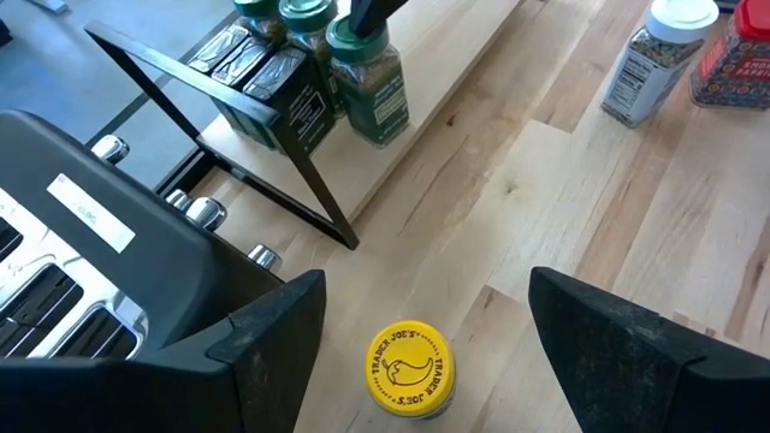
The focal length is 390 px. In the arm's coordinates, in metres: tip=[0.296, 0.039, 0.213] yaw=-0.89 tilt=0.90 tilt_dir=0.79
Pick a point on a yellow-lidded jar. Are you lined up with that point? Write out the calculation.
Yellow-lidded jar: pixel (410, 359)
Where the gripper would land if it went straight down: (437, 364)
Offset right in the picture ≈ -0.014 m
Offset up in the picture ≈ 0.004 m
Picture right, in the arm's axes = (cos(yaw), sin(yaw)) = (cos(-0.89), sin(-0.89)) = (0.629, -0.777)
Picture up, in the arm's axes = (-sin(yaw), cos(yaw)) = (0.777, 0.629)
Move = offset right × picture right + offset up × picture up = -0.014 × (0.629, -0.777) + 0.004 × (0.777, 0.629) = (-0.006, 0.013) m
Target = tip + move = (0.296, 0.039) + (-0.006, 0.013) = (0.290, 0.052) m
Length of the move = √((-0.006)² + 0.013²) = 0.014 m
Lined up (within 0.02 m)? 0.014 < 0.02, so yes
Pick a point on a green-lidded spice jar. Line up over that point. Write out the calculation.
Green-lidded spice jar: pixel (262, 22)
Where the gripper would land if it went straight down: (437, 364)
Offset right in the picture ≈ -0.126 m
Offset up in the picture ≈ 0.268 m
Picture right, in the arm's axes = (cos(yaw), sin(yaw)) = (cos(-0.89), sin(-0.89)) = (0.629, -0.777)
Picture up, in the arm's axes = (-sin(yaw), cos(yaw)) = (0.777, 0.629)
Move = offset right × picture right + offset up × picture up = -0.126 × (0.629, -0.777) + 0.268 × (0.777, 0.629) = (0.129, 0.266) m
Target = tip + move = (0.296, 0.039) + (0.129, 0.266) = (0.425, 0.305) m
Length of the move = √(0.129² + 0.266²) = 0.296 m
Already lined up (within 0.02 m)? 0.296 ≥ 0.02, so no
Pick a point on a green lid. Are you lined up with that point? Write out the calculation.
Green lid: pixel (354, 49)
Where the gripper would land if it went straight down: (437, 364)
Offset right in the picture ≈ -0.042 m
Offset up in the picture ≈ 0.200 m
Picture right, in the arm's axes = (cos(yaw), sin(yaw)) = (cos(-0.89), sin(-0.89)) = (0.629, -0.777)
Picture up, in the arm's axes = (-sin(yaw), cos(yaw)) = (0.777, 0.629)
Move = offset right × picture right + offset up × picture up = -0.042 × (0.629, -0.777) + 0.200 × (0.777, 0.629) = (0.129, 0.158) m
Target = tip + move = (0.296, 0.039) + (0.129, 0.158) = (0.425, 0.197) m
Length of the move = √(0.129² + 0.158²) = 0.204 m
Lined up (within 0.02 m)? 0.204 ≥ 0.02, so no
